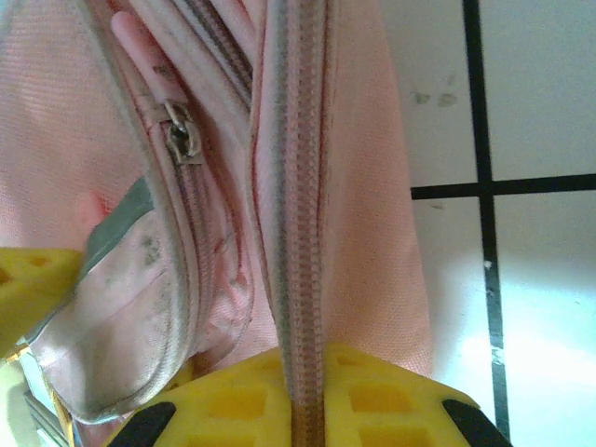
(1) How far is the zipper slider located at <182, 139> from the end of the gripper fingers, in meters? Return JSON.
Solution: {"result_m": 0.074}
